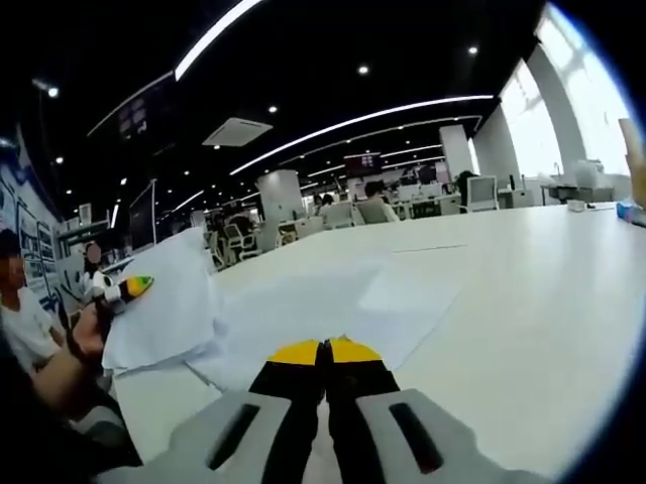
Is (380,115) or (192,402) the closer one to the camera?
(192,402)

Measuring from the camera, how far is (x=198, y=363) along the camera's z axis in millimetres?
187

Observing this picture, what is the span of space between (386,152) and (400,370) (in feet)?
20.281

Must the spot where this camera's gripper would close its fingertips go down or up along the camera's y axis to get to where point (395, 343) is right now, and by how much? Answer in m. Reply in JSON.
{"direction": "down", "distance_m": 0.041}

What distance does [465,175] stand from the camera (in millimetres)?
2218

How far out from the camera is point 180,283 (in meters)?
0.261

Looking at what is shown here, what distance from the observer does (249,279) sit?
52.8 centimetres

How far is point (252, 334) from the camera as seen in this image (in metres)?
0.252

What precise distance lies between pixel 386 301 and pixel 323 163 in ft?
17.963

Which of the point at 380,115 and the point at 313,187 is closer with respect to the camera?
the point at 380,115

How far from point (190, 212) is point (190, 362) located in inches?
237.61

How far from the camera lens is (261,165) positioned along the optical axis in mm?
5149

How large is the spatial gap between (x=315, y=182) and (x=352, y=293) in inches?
210.27

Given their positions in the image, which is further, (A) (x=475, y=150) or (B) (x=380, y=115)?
(A) (x=475, y=150)

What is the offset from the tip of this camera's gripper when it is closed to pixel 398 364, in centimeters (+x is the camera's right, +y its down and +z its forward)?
(5.2, 4.7, 2.6)

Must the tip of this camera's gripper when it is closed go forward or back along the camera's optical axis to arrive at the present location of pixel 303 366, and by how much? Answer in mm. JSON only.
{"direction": "back", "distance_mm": 47}

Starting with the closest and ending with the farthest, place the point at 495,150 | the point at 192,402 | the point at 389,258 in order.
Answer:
the point at 192,402, the point at 389,258, the point at 495,150

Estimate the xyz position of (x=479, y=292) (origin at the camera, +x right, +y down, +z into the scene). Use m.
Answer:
(0.202, 0.062, 0.216)

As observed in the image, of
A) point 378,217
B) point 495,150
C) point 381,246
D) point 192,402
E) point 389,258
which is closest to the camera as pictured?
point 192,402

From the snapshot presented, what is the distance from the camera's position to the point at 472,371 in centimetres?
11.2

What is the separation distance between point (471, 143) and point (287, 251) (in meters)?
7.431

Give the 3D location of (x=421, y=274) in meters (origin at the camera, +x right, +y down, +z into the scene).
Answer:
(0.165, 0.050, 0.329)

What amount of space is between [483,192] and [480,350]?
2.641 m

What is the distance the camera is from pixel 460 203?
2506mm

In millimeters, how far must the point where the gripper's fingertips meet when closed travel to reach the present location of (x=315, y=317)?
152

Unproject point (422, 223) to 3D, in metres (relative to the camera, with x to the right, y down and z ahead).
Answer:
(0.418, -0.092, 0.829)

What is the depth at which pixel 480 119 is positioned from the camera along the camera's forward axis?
381.1 centimetres
